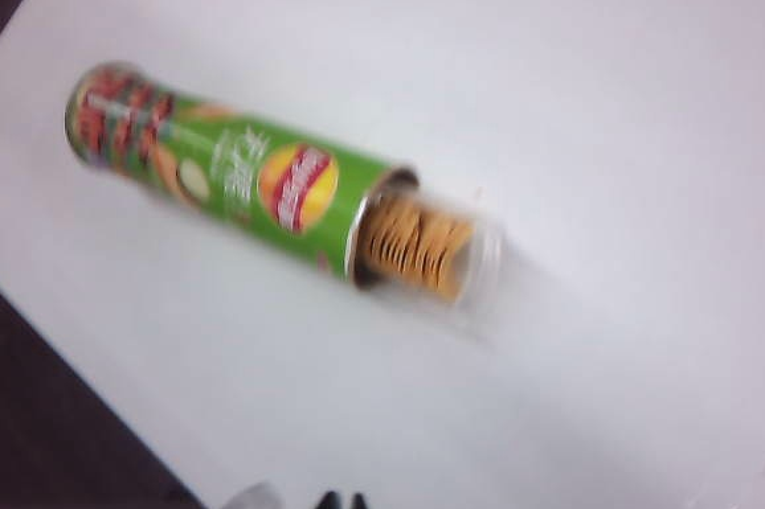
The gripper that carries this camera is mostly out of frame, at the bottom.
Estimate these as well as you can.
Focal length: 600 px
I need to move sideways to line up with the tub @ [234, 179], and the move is 0.082 metres left.
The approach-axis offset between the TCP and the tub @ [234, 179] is 0.228 metres.
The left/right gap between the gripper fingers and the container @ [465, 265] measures 0.038 metres right.
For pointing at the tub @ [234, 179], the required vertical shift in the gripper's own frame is down.
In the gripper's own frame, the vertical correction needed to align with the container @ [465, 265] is 0.073 metres down.
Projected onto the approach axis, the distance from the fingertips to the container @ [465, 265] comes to 0.195 metres.
